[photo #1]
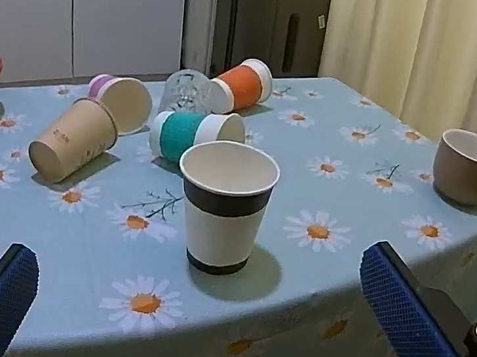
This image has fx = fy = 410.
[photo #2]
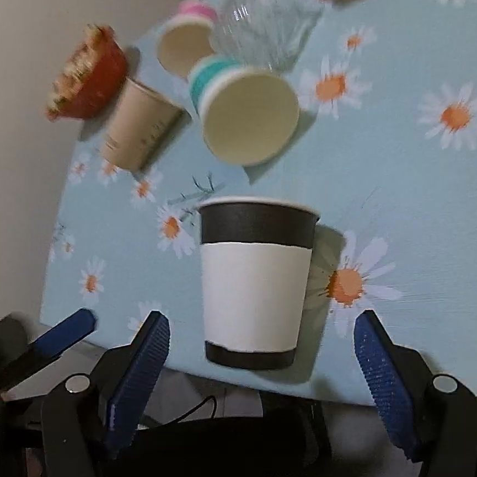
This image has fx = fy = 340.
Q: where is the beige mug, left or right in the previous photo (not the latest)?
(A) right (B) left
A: (A) right
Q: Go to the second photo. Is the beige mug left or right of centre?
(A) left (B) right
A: (A) left
